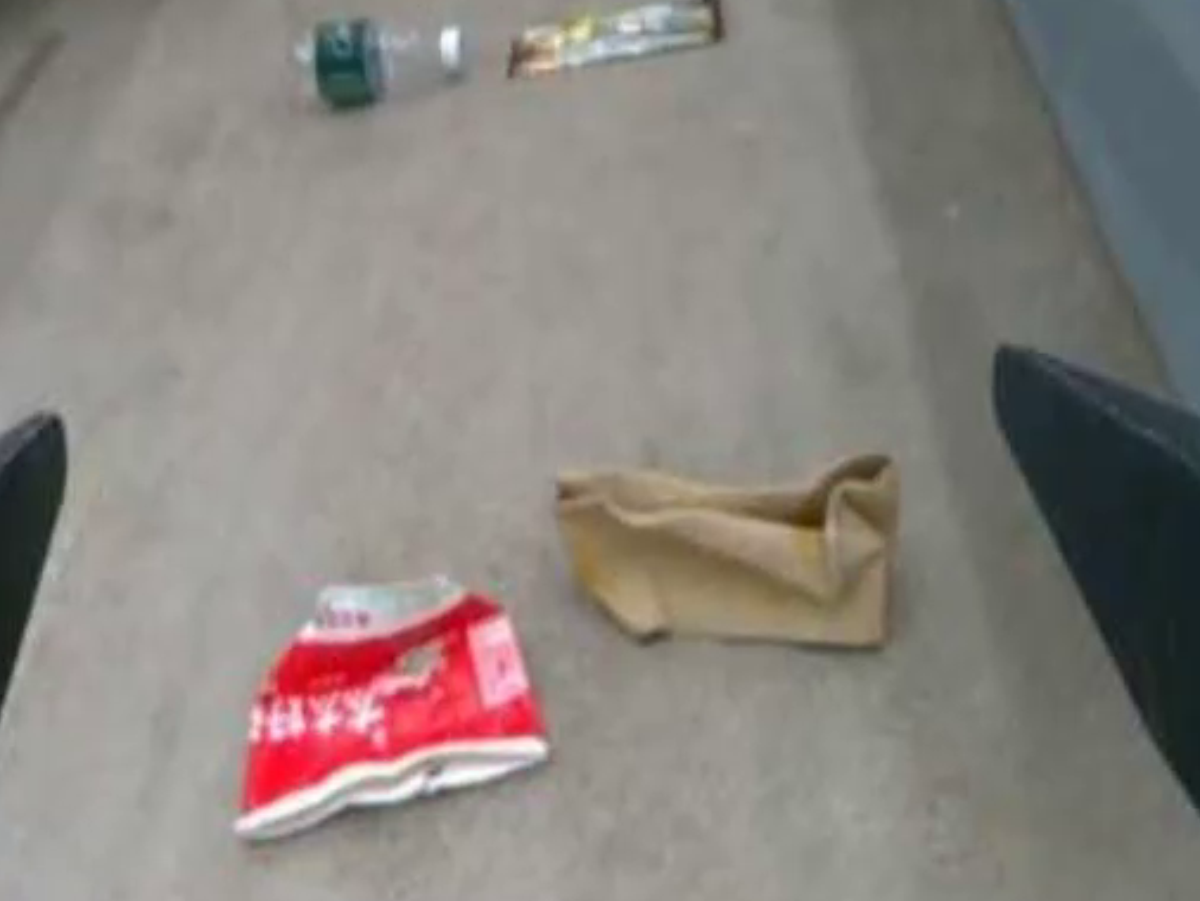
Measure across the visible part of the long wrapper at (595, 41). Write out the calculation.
Actual size ≈ 20.7 cm
Opposite edges: (508, 64), (722, 10)
Apparent size = √((722 - 508)² + (64 - 10)²) = 221 px
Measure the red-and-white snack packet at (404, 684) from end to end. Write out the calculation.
Actual size ≈ 15.2 cm
Opposite edges: (249, 727), (519, 654)
Apparent size = √((519 - 249)² + (727 - 654)²) = 280 px
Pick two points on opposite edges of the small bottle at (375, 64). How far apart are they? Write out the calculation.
Actual size ≈ 16.5 cm
Opposite edges: (297, 64), (463, 64)
Apparent size = 463 - 297 = 166 px
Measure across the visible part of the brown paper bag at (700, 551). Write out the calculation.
Actual size ≈ 16.9 cm
Opposite edges: (570, 551), (892, 551)
Apparent size = 892 - 570 = 322 px
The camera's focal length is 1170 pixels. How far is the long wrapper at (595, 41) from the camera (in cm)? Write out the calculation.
Depth = focal length × actual size / apparent size = 1170 × 20.7 / 221 = 109.6 cm
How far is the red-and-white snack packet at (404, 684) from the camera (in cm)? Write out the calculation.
Depth = focal length × actual size / apparent size = 1170 × 15.2 / 280 = 63.5 cm
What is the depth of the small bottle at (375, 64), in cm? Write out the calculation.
Depth = focal length × actual size / apparent size = 1170 × 16.5 / 166 = 116.3 cm
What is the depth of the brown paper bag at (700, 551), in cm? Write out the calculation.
Depth = focal length × actual size / apparent size = 1170 × 16.9 / 322 = 61.4 cm
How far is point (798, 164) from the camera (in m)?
0.917
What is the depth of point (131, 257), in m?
1.091
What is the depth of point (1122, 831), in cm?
50.6
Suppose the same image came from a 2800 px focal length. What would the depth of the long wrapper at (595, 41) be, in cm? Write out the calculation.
Depth = focal length × actual size / apparent size = 2800 × 20.7 / 221 = 262.3 cm
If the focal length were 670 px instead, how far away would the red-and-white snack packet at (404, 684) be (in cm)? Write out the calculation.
Depth = focal length × actual size / apparent size = 670 × 15.2 / 280 = 36.4 cm
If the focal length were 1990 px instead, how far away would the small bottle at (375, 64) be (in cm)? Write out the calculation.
Depth = focal length × actual size / apparent size = 1990 × 16.5 / 166 = 197.8 cm
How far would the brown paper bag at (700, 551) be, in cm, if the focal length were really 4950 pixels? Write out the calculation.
Depth = focal length × actual size / apparent size = 4950 × 16.9 / 322 = 259.8 cm
